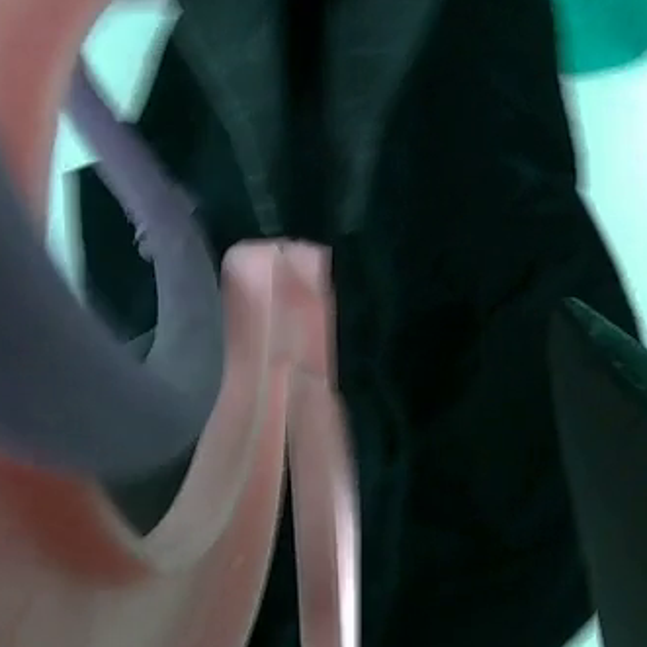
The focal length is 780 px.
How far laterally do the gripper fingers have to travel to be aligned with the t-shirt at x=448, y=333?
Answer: 23 mm to the right, approximately.
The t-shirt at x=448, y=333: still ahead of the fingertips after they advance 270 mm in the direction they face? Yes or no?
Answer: no
